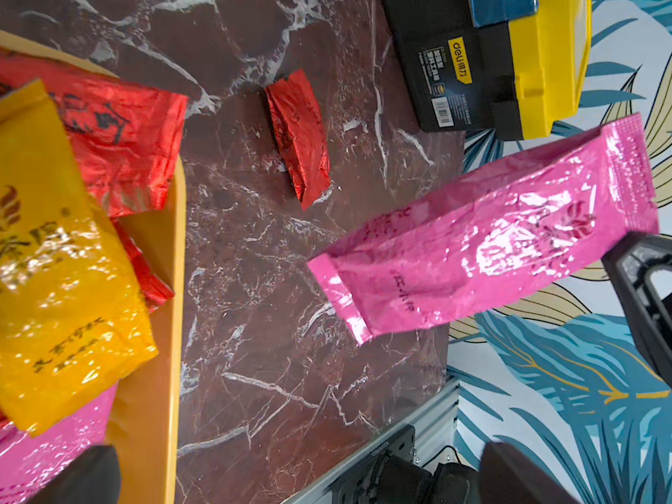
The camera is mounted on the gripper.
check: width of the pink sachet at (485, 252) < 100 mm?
Yes.

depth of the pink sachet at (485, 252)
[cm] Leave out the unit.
15.9

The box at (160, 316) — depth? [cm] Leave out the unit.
19.9

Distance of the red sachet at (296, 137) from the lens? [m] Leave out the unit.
0.315

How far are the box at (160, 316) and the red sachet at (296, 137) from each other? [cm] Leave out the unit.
17.8

